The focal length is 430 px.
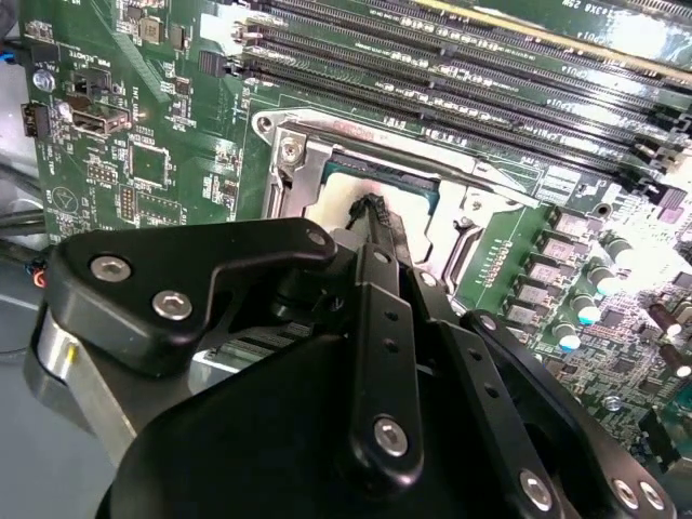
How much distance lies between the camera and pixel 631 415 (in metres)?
0.196

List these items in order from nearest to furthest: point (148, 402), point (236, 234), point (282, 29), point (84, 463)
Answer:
point (148, 402) < point (236, 234) < point (282, 29) < point (84, 463)

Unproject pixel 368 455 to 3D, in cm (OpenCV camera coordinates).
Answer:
(0.3, 2.8, 6.0)

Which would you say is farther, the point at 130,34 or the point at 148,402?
the point at 130,34

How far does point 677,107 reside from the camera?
13.1 cm

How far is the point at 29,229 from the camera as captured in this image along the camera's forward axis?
0.213 meters

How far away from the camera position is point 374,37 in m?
0.136

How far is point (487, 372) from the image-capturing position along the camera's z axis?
0.303ft

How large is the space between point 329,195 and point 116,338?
104 mm

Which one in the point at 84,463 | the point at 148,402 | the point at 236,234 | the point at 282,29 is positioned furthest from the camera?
the point at 84,463

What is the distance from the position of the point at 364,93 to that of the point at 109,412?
12.0cm

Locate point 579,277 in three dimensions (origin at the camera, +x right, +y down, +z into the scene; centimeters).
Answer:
(9.3, 0.8, 16.8)

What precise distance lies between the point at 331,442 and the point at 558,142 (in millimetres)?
126

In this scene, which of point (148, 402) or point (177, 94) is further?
point (177, 94)

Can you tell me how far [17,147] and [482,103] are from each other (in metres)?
0.207

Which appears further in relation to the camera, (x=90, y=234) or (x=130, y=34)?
(x=130, y=34)

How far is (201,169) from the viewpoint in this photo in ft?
0.564

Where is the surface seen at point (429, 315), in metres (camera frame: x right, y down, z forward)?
(0.022, 0.015, 0.111)

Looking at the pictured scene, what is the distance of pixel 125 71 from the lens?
15.8 cm

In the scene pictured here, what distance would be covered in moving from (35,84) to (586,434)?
0.701 feet

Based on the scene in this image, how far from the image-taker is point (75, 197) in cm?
18.9

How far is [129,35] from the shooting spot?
15.1cm
